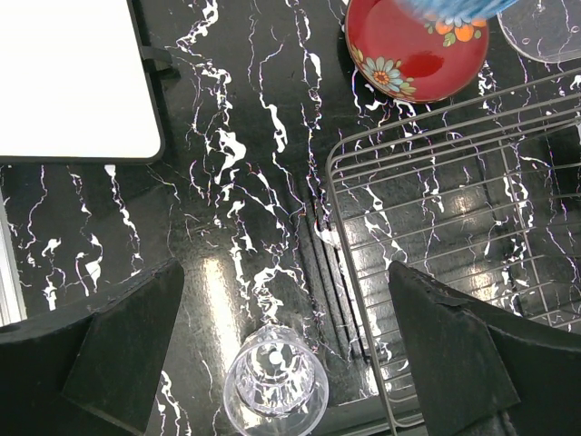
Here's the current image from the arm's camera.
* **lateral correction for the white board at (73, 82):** left
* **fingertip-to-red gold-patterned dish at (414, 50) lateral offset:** right 13 cm
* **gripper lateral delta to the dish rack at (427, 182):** right 15 cm
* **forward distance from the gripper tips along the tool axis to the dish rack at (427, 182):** 20 cm
